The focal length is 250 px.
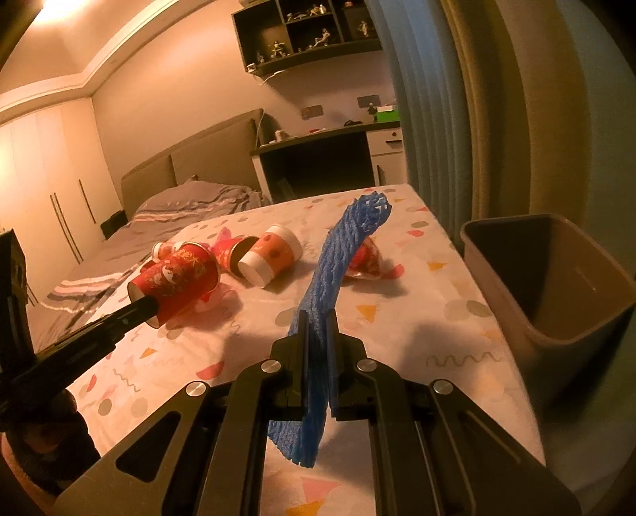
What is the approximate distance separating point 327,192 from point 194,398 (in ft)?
5.680

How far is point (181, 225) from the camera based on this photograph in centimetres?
135.2

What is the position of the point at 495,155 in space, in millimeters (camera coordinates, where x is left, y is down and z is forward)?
(-339, -198, 344)

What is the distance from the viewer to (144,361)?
26.4 cm

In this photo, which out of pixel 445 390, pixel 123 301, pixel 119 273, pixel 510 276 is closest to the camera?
pixel 445 390

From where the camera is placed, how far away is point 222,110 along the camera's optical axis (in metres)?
1.717

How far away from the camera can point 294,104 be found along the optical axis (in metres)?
1.672

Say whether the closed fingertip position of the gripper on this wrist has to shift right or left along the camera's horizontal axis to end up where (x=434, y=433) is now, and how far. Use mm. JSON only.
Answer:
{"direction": "right", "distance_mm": 33}

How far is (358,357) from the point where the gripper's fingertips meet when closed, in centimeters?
4.6

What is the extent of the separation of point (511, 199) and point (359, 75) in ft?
5.631

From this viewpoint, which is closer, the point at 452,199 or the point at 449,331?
the point at 449,331

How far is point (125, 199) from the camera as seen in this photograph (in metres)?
2.024

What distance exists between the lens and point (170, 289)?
0.629ft

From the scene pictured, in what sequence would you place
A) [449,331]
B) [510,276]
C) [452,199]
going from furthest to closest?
[452,199], [510,276], [449,331]

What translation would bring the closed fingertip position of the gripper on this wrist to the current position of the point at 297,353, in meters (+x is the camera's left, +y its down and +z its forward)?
(0.008, -0.002, -0.043)

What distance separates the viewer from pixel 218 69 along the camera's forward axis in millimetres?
1505

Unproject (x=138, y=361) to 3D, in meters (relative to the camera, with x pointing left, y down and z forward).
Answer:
(0.257, 0.147, 0.264)

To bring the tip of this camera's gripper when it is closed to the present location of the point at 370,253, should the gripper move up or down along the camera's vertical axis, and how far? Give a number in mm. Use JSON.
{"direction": "up", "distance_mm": 44}

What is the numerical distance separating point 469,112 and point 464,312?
1.462 feet

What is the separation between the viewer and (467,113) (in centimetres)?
40.0

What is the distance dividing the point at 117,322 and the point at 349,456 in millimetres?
197

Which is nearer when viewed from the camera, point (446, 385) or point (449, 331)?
point (446, 385)

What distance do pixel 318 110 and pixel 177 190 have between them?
4.214ft

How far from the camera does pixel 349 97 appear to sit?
159.6 cm

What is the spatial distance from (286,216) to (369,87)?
63.08 inches

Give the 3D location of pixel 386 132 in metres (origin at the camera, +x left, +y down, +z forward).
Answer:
(-0.395, -0.721, 1.217)

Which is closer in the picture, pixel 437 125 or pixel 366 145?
pixel 437 125
